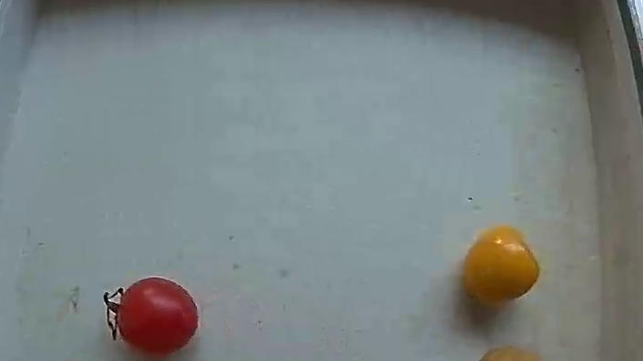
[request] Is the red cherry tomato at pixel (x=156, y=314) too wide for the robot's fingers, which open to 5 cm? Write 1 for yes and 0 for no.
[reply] 0
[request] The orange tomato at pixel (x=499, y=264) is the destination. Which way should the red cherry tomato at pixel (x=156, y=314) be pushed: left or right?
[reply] right
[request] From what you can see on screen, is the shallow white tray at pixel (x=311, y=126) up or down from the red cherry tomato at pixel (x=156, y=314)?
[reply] up
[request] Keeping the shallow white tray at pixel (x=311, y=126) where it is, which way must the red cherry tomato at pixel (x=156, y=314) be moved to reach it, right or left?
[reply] right
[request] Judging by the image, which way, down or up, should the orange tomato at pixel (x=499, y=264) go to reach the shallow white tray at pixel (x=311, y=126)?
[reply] up
